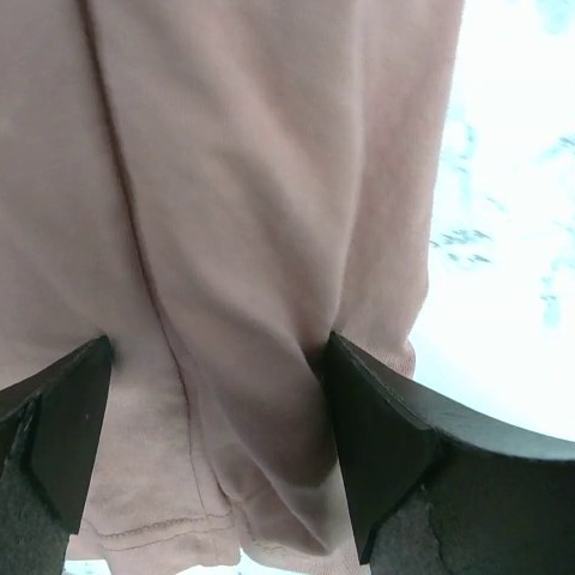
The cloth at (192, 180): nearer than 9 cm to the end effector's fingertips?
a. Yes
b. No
a
